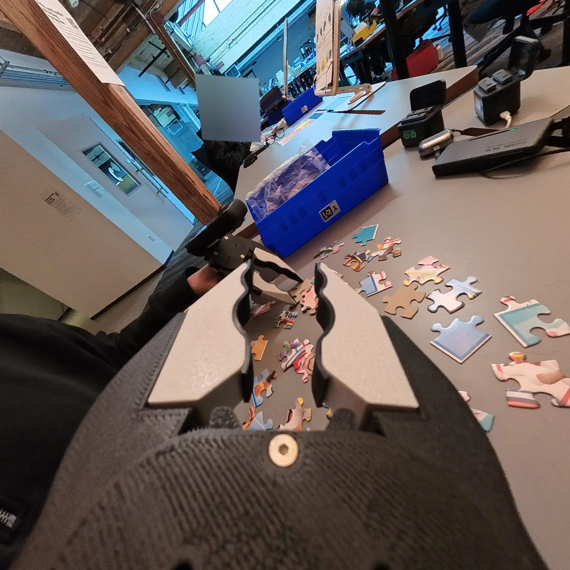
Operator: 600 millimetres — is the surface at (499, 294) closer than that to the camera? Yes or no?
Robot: Yes
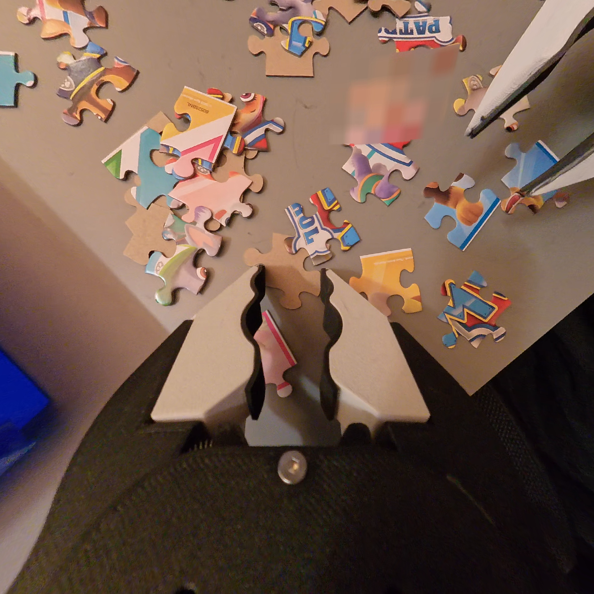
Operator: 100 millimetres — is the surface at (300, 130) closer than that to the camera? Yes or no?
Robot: No
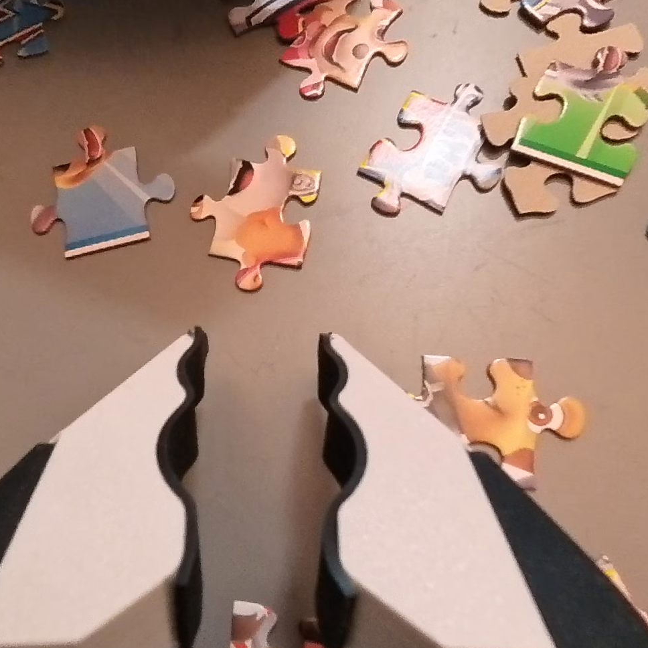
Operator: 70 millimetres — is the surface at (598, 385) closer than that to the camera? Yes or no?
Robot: No
